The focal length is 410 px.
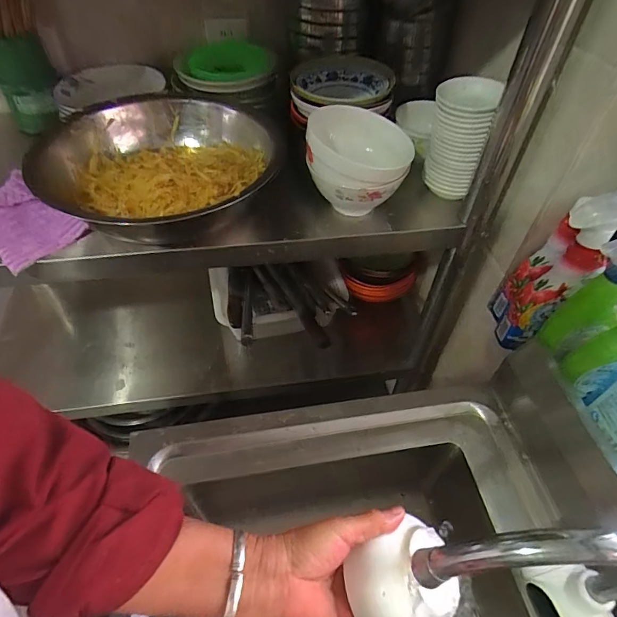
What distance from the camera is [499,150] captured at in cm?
54.5

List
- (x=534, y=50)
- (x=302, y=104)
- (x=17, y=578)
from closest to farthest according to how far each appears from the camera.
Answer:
(x=17, y=578) → (x=534, y=50) → (x=302, y=104)

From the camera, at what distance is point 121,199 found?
56.8 cm

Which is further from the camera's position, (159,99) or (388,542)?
(159,99)

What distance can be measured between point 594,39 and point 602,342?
351mm

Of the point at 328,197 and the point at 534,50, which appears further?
the point at 328,197

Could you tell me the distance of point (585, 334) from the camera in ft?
1.768

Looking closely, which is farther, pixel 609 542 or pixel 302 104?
pixel 302 104

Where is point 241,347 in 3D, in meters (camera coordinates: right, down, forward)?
(-0.153, 0.089, 0.929)

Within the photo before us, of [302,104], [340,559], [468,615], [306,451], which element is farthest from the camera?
[302,104]

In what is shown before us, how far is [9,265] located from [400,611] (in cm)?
59.7

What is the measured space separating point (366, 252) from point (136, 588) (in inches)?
19.57

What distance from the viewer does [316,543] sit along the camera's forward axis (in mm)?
334

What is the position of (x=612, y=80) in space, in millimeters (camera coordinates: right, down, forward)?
(327, -246, 440)

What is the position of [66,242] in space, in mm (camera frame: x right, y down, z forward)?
(-336, -91, 567)

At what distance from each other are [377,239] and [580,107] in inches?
11.33

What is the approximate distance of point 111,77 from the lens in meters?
0.796

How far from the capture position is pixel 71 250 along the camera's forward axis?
56.0 centimetres

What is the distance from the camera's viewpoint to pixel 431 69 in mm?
709

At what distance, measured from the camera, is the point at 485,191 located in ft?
1.939

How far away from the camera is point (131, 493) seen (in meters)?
0.307

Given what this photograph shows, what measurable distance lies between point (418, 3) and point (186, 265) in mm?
558

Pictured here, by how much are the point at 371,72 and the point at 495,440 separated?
0.628 m
